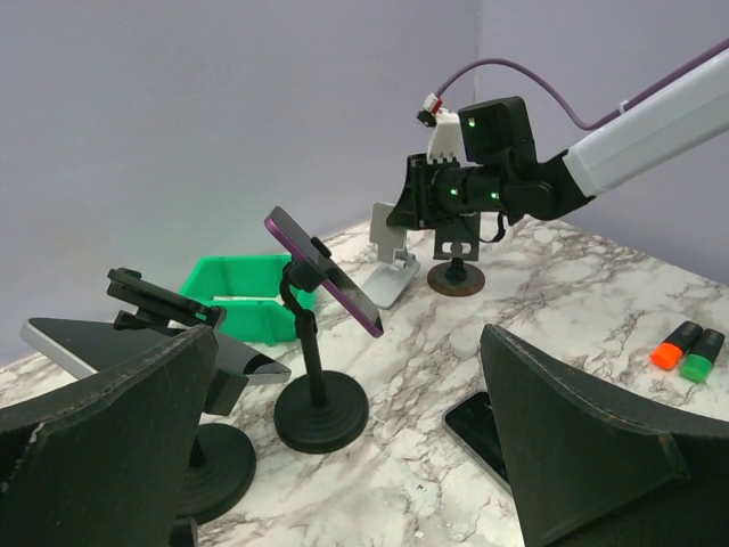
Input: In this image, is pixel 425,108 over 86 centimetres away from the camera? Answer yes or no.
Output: No
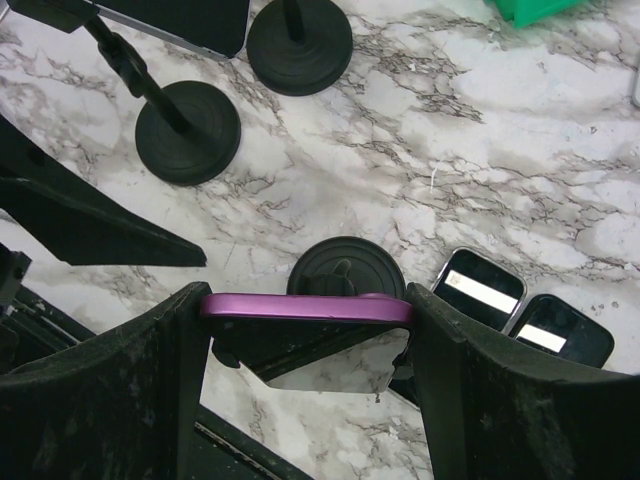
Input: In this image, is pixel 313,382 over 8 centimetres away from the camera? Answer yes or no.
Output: Yes
